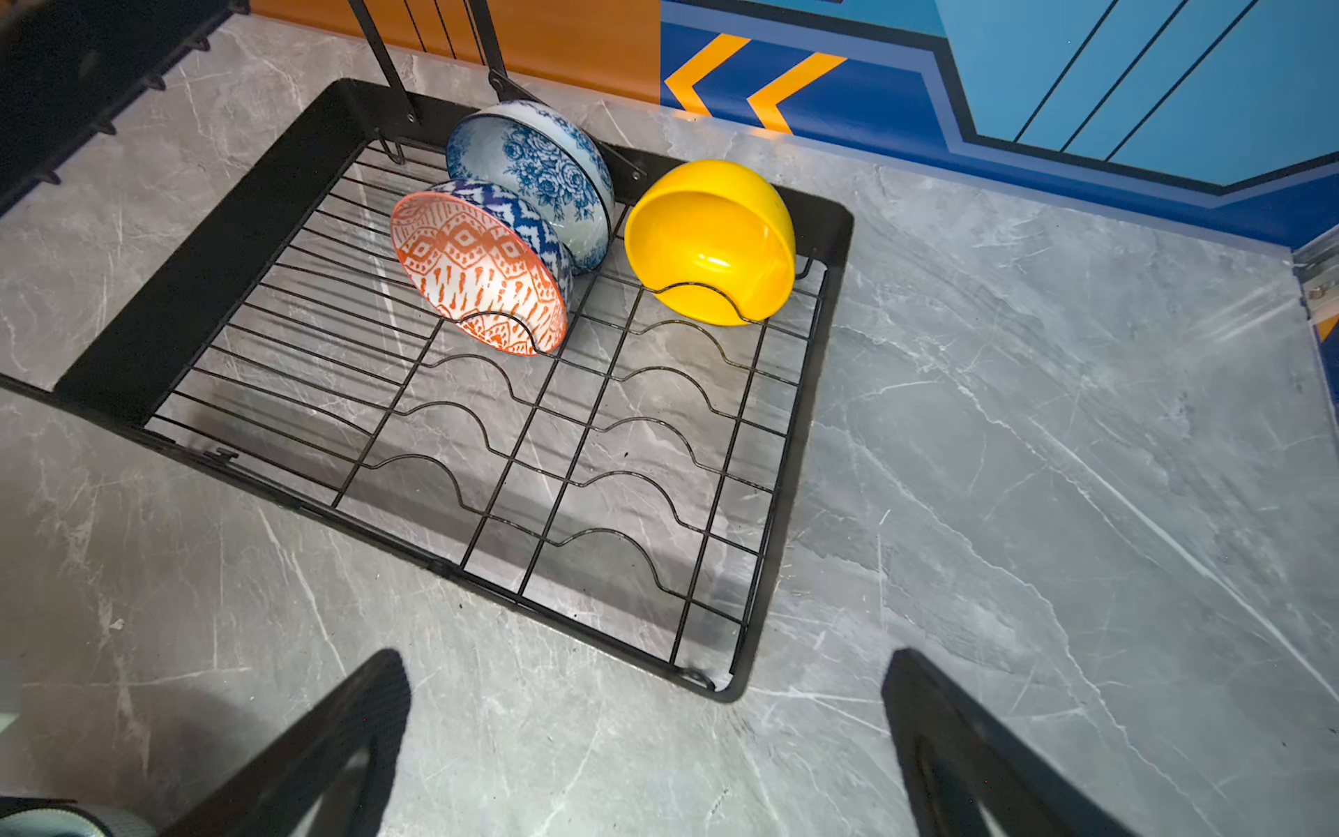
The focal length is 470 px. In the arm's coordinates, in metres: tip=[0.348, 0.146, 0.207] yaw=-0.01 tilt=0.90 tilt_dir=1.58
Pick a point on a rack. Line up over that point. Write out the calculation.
Rack: pixel (210, 259)
Where the gripper would land: (658, 650)
Offset right in the image: about -0.300 m
Offset up in the image: about 0.228 m
Image right, in the arm's axes = (cos(yaw), sin(yaw)) = (cos(-0.01), sin(-0.01)) = (1.000, -0.010)
Image up, in the arm's axes = (-sin(yaw), cos(yaw)) = (0.010, 1.000)
Move = offset right * image right + offset up * image up = -0.300 * (1.000, -0.010) + 0.228 * (0.010, 1.000) = (-0.298, 0.231) m
Goal = tip + move = (0.348, 0.146) + (-0.298, 0.231) = (0.050, 0.377) m
Length of the move = sqrt((-0.298)^2 + 0.231^2) = 0.377 m
Lined up already (within 0.02 m)? 0.377 >= 0.02, so no
